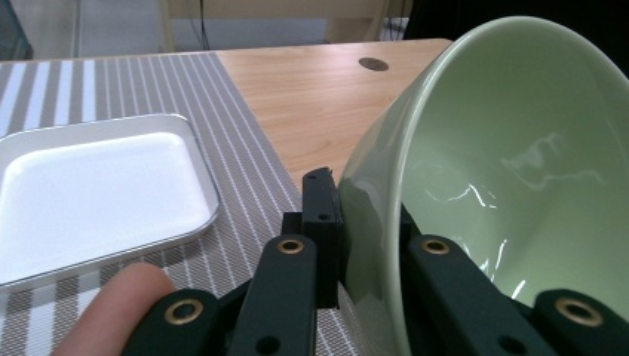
* **bowl position in the image:** (511, 165)
* **Distance (the spot at (451, 335), the spot at (199, 156)):** 10.1 inches
